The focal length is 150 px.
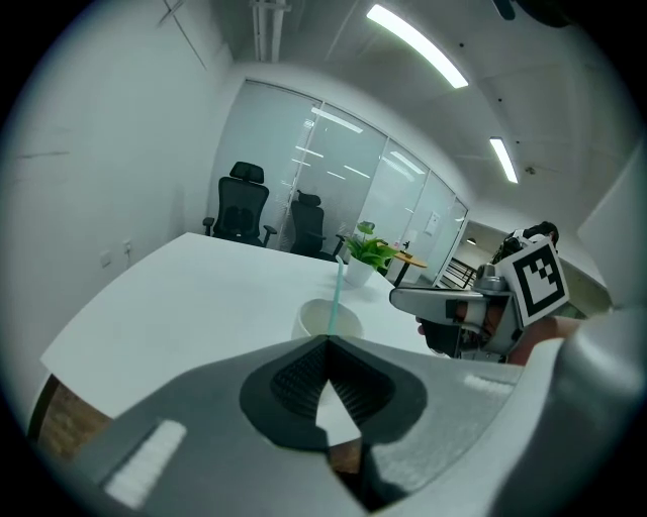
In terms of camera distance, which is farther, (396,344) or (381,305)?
(381,305)

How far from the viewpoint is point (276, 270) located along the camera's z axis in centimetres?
45.9

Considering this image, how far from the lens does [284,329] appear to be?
0.268m

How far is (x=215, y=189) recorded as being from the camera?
5.317 feet

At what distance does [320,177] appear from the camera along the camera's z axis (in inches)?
74.80

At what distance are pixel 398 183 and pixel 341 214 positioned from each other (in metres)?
1.105

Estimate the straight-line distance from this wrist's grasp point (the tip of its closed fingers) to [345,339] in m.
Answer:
0.015

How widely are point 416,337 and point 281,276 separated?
41.9cm

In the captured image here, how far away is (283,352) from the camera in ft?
0.244

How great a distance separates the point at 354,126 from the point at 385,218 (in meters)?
1.466

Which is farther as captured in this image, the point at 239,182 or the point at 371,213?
the point at 371,213

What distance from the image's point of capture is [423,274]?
321.2cm

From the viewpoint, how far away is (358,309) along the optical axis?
407 mm

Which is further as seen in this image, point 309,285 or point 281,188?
point 281,188

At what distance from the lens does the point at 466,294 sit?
0.387 ft

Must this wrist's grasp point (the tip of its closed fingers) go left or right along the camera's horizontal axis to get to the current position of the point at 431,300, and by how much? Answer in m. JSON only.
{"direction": "right", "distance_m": 0.104}

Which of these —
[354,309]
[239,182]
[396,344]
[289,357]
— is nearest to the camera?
[289,357]

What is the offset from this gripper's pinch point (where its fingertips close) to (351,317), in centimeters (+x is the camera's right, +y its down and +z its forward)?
(3.4, 3.9, 12.4)

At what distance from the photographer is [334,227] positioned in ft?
7.316

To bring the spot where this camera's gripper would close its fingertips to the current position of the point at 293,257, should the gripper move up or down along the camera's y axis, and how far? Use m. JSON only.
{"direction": "up", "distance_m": 0.060}

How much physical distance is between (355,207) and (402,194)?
2.937 ft

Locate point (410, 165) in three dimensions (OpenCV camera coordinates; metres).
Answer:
(1.401, -1.557, 2.074)

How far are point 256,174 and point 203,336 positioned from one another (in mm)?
1612

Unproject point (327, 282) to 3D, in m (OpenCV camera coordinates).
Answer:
(0.006, 0.074, 0.496)

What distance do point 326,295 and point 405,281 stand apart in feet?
10.585

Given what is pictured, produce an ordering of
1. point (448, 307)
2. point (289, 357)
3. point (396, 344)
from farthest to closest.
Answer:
point (396, 344) → point (448, 307) → point (289, 357)

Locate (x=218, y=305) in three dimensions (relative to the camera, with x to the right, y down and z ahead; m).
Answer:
(-0.208, 0.089, 0.256)
